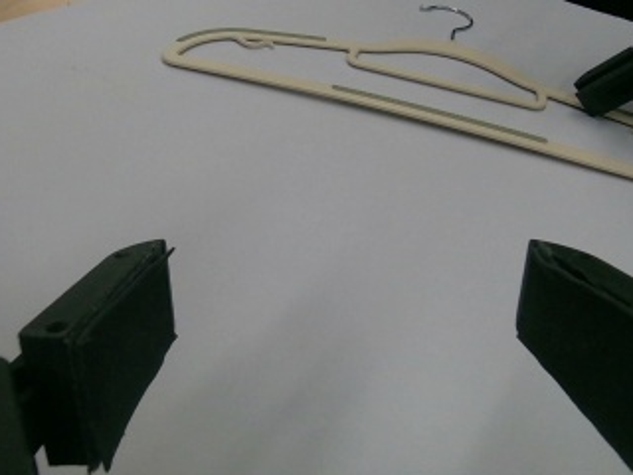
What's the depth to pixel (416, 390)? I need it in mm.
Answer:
174 mm
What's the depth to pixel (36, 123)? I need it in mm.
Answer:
259 mm
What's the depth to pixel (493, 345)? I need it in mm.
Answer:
191 mm
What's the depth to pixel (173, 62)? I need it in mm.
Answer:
312 mm
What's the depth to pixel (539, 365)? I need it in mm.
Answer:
187 mm
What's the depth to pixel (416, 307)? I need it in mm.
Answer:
200 mm
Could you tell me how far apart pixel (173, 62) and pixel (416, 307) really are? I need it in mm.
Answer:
249 mm
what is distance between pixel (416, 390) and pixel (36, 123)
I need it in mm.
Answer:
265 mm
